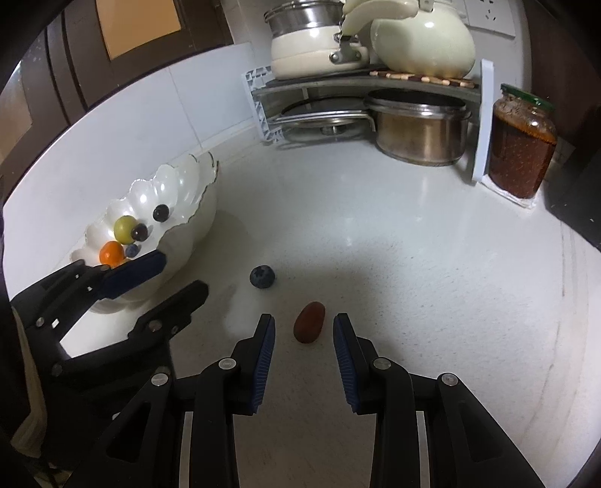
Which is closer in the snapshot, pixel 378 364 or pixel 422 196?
pixel 378 364

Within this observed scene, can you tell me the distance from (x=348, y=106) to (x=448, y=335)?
0.44 metres

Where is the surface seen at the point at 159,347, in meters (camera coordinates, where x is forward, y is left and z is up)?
(0.088, 0.068, -0.042)

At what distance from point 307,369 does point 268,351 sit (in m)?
0.07

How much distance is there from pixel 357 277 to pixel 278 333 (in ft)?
0.26

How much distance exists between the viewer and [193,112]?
0.35 m

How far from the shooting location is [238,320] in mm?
186

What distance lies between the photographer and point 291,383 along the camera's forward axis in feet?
0.47

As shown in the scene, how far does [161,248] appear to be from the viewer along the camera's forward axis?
171 mm

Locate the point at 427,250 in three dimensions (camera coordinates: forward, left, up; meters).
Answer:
(0.193, -0.114, 0.007)

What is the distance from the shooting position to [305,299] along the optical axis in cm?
18.8

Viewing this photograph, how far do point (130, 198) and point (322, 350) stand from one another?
0.41 meters

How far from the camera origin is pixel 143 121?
289 mm

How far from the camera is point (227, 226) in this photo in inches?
10.93

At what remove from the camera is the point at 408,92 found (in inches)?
9.37

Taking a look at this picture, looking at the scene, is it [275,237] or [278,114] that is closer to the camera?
[275,237]

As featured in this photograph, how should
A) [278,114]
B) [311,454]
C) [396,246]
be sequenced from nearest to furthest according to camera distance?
[311,454] < [396,246] < [278,114]

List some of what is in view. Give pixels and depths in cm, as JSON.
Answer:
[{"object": "dark red oval fruit", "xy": [309, 327], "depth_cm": 15.7}, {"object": "blueberry", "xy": [262, 277], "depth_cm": 19.6}, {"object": "white scalloped bowl", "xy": [195, 210], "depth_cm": 20.1}]
